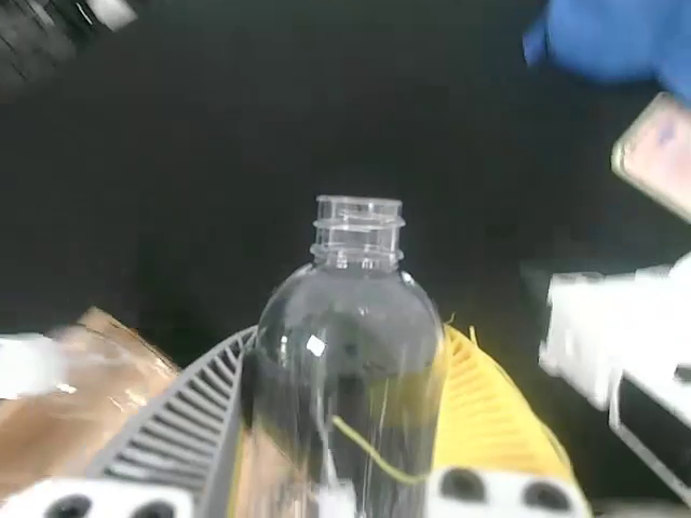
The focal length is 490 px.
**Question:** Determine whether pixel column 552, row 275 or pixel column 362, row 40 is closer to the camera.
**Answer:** pixel column 552, row 275

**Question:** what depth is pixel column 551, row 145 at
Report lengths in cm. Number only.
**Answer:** 39.6

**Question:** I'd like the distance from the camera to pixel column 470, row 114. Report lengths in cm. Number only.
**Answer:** 40.7

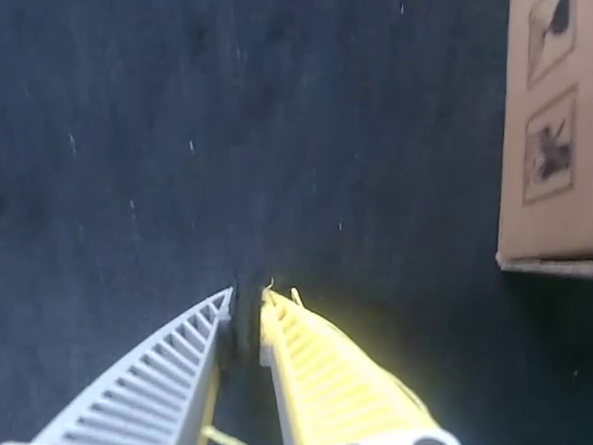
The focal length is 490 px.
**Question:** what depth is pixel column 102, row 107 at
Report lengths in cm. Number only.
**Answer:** 14.6

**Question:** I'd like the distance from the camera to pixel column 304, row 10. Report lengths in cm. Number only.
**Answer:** 15.1

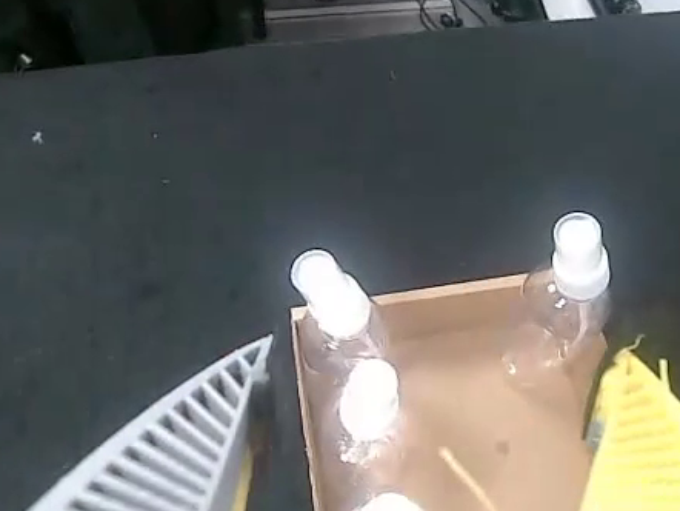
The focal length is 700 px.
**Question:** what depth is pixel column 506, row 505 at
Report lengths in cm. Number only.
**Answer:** 37.3

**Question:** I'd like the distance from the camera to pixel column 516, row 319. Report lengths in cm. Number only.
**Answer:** 40.2

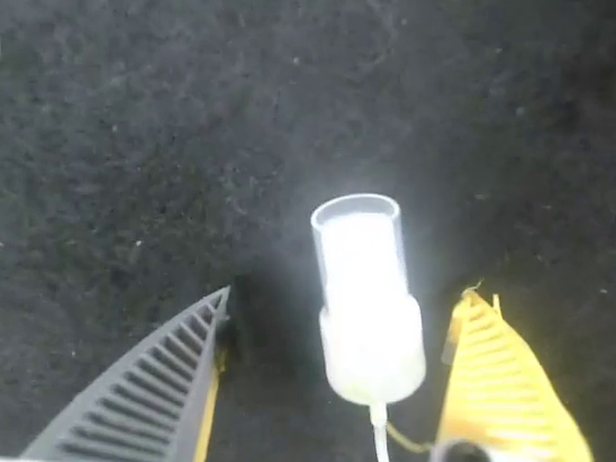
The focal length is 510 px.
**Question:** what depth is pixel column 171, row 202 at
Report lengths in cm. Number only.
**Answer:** 10.9

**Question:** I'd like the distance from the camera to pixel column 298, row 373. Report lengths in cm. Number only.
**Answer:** 13.4

